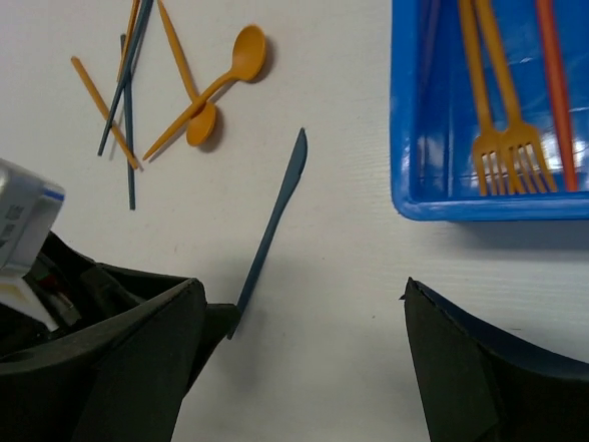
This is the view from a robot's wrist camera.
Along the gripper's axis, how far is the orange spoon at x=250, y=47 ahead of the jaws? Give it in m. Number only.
0.25
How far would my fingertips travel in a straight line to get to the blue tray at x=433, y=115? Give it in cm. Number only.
14
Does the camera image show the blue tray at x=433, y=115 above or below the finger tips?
above
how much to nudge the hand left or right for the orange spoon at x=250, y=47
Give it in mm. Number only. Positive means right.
-53
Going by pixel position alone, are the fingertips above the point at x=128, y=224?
no
